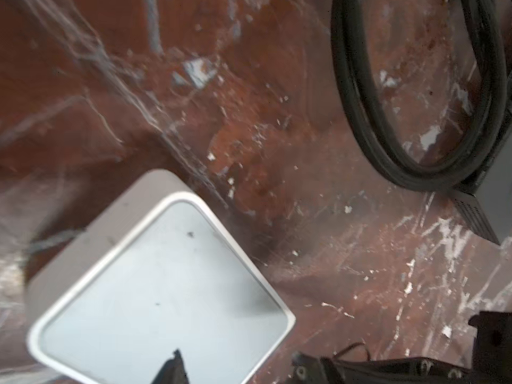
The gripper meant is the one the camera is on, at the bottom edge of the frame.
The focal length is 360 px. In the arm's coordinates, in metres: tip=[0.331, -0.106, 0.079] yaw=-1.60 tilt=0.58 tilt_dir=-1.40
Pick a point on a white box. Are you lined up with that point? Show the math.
White box: pixel (153, 286)
Where the gripper would land: (174, 282)
Gap right in the picture ≈ -0.007 m
Gap up in the picture ≈ 0.002 m
Picture right, in the arm's axes = (cos(yaw), sin(yaw)) = (cos(-1.60), sin(-1.60)) = (-0.029, -1.000)
Picture up, in the arm's axes = (-sin(yaw), cos(yaw)) = (1.000, -0.029)
Move = gap right × picture right + gap up × picture up = -0.007 × (-0.029, -1.000) + 0.002 × (1.000, -0.029) = (0.002, 0.007) m
Target = tip + move = (0.331, -0.106) + (0.002, 0.007) = (0.333, -0.099) m
Length of the move = √(0.002² + 0.007²) = 0.007 m
Lined up (within 0.02 m)? 0.007 < 0.02, so yes
